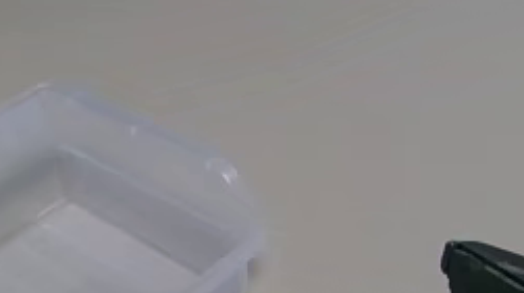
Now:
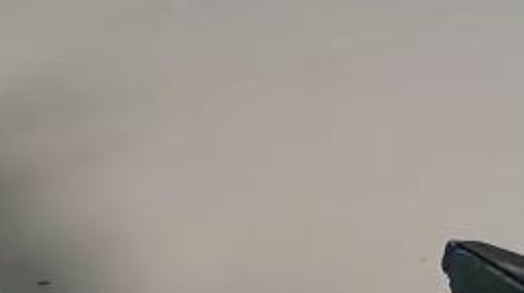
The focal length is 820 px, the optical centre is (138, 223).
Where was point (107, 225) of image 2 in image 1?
[0, 62]
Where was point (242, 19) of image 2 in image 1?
out of view
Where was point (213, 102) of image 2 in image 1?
out of view
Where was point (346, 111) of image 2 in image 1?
out of view
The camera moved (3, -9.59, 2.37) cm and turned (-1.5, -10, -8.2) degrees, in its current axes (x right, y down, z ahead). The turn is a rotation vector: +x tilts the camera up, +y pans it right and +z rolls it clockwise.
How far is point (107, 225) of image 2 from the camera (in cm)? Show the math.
In image 1: (0, 62)
Lens distortion: small
Corrected for the turn = (0, 62) rotated by (1.5, 10, 8.2) degrees = (169, 34)
Parallax in y = 34 - 225 = -191 px
Pixels from centre = 34 - 223 = -189 px
Depth = (focal length * move down - pixels from centre * move ahead) / parallax = (820 * (-9.59) - (-189) * 2.37) / (-191) = (-7863.8 - (-447.93)) / (-191) = -7415.87 / (-191) = 38.8 cm
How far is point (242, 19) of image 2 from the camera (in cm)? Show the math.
In image 1: out of view, so can't triangulate
Estimated depth: about 52.5 cm
